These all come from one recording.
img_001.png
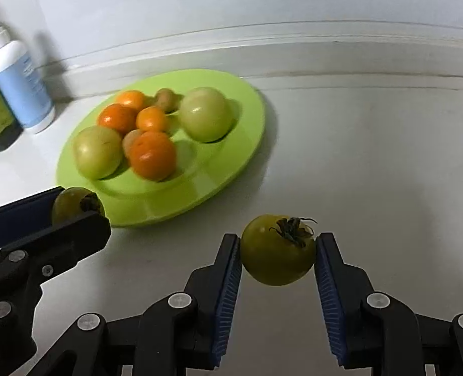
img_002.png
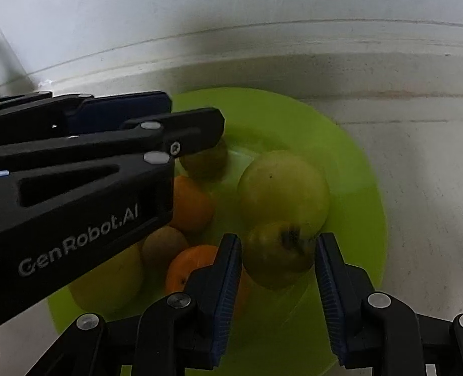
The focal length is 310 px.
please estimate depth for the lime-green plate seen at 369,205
around 155 mm
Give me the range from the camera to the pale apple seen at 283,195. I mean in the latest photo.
around 140 mm
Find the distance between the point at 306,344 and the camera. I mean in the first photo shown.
around 163 mm
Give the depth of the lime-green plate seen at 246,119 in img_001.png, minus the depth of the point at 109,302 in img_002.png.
132 mm
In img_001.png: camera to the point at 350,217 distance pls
around 212 mm
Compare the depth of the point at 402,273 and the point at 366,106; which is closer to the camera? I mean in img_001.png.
the point at 402,273
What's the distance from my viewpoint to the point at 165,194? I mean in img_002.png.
around 82 mm
